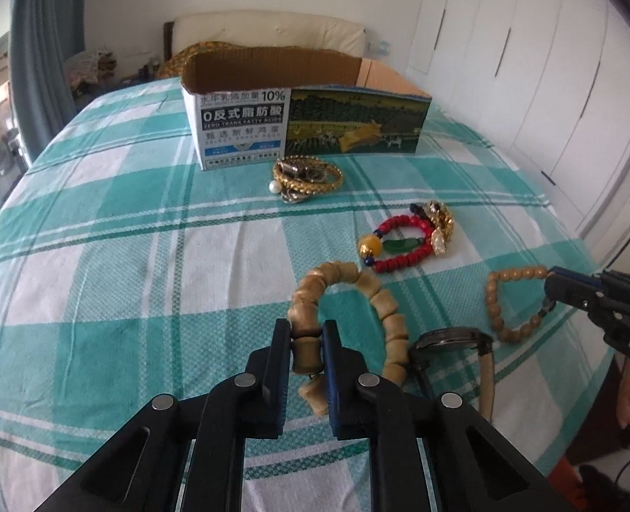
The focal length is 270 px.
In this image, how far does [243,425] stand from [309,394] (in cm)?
4.9

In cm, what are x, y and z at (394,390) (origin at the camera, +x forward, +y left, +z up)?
(7.3, -2.5, -4.1)

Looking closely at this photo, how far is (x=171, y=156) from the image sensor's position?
0.256m

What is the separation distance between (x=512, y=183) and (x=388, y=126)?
264 millimetres

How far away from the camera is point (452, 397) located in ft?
0.221

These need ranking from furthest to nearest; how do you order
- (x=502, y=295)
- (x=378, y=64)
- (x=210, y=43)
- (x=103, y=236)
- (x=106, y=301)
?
(x=210, y=43) > (x=378, y=64) > (x=502, y=295) > (x=103, y=236) > (x=106, y=301)

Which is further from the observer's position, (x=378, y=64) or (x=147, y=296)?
(x=378, y=64)

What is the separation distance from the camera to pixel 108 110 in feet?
1.180

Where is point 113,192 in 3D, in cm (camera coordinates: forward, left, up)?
(20.7, 19.7, 6.4)

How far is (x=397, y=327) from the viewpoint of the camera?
0.481ft

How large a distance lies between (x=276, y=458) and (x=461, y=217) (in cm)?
27.2

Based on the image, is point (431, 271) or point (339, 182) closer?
point (431, 271)

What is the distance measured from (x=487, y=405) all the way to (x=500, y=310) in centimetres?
9.9

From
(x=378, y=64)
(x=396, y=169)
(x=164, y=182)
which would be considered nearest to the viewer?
(x=164, y=182)

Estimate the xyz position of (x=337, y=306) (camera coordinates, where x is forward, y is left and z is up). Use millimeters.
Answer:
(167, -14, -31)

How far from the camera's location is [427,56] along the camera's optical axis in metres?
1.989

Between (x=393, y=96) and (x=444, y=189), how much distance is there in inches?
4.80

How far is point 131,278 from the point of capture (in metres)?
0.154

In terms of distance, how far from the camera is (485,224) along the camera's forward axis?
0.259 m

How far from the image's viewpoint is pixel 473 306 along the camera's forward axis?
0.182 metres

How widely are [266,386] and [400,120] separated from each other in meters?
0.310

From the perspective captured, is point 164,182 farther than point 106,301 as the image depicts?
Yes

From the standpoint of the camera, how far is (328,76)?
15.18 inches
